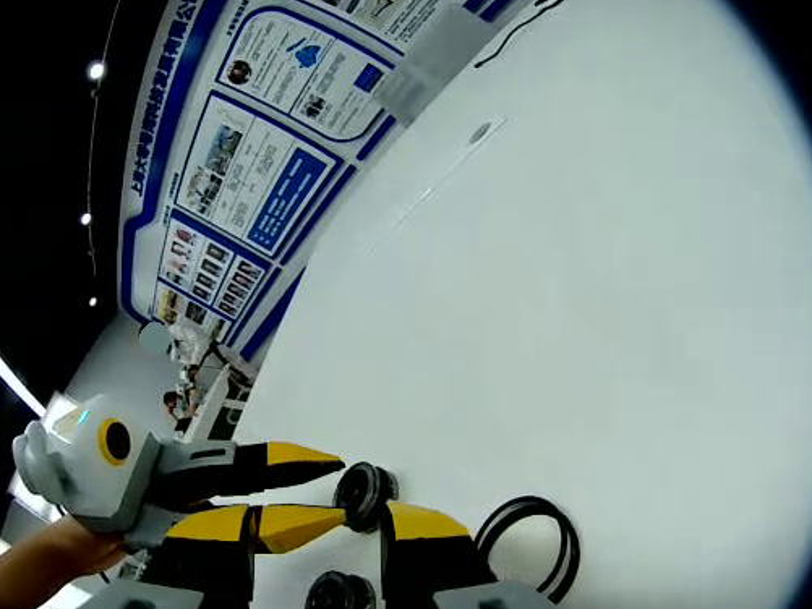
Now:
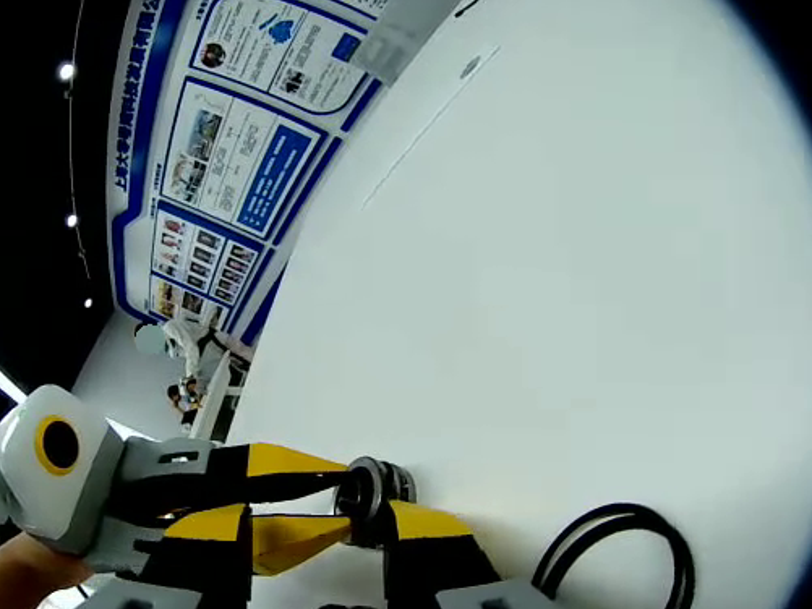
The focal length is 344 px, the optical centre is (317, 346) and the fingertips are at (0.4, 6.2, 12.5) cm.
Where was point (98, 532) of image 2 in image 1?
[140, 514]
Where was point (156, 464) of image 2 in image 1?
[189, 459]
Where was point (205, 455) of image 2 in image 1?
[231, 451]
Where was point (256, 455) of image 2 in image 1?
[273, 451]
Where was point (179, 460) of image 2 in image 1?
[209, 456]
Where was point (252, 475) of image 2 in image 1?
[271, 463]
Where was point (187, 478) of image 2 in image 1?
[217, 468]
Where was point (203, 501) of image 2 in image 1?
[229, 488]
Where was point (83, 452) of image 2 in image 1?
[133, 449]
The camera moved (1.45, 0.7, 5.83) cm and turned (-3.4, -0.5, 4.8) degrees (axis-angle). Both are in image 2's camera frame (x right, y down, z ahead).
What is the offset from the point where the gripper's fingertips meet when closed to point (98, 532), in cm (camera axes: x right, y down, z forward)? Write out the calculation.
Same point in image 1: (140, 514)
Lens distortion: too large to triangulate
Depth ≈ 13.5 cm
Right of the camera ≈ -11.7 cm
Down from the camera ≈ 9.9 cm
Offset = (right, down, depth) - fingertips = (-11.7, 9.9, 13.5) - (0.4, 6.2, 12.5) = (-12.1, 3.7, 1.0) cm
Is that point where the fingertips would close? no
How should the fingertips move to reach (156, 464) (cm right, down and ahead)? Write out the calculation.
Same point in image 1: (189, 459)
Lens distortion: too large to triangulate
Depth ≈ 16.2 cm
Right of the camera ≈ -8.7 cm
Down from the camera ≈ 6.3 cm
Offset = (right, down, depth) - fingertips = (-8.7, 6.3, 16.2) - (0.4, 6.2, 12.5) = (-9.1, 0.1, 3.7) cm
Is that point where the fingertips would close? no
